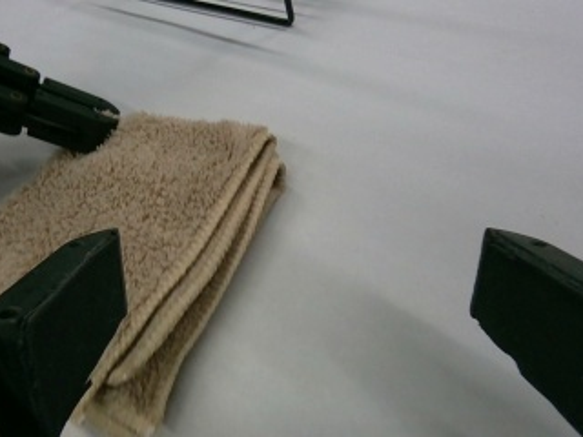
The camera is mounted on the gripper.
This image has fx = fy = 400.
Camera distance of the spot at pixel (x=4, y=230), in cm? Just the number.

17.6

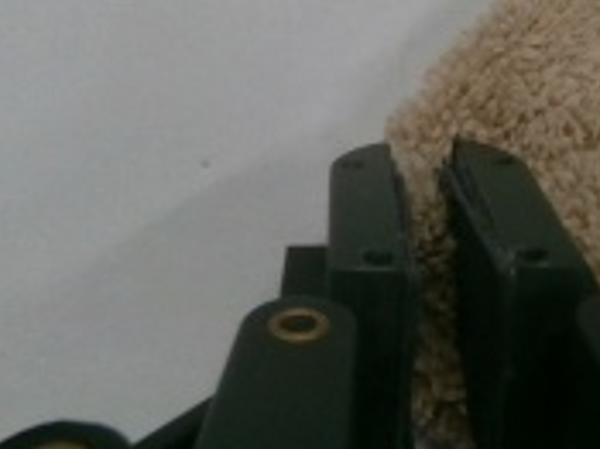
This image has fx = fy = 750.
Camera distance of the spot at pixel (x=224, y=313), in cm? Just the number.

11.1

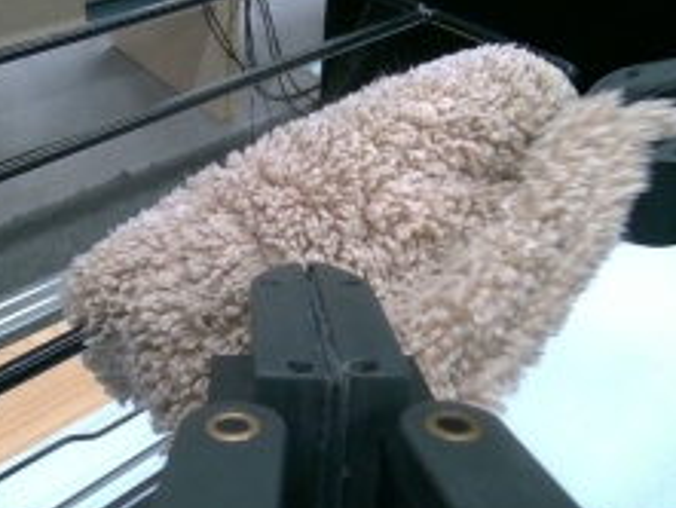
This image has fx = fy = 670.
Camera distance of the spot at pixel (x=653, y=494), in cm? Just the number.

41.4

